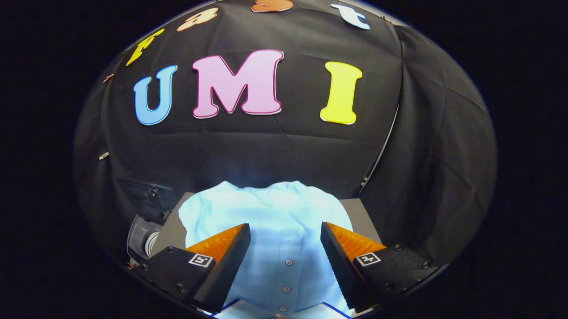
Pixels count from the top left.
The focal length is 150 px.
the black cloth wall near column 266, row 151 camera range:
0.610 meters.
the black cloth wall near column 266, row 151 → the pale strip near column 379, row 155 length:
0.573 meters.
depth at the pale strip near column 379, row 155:
0.645 meters.
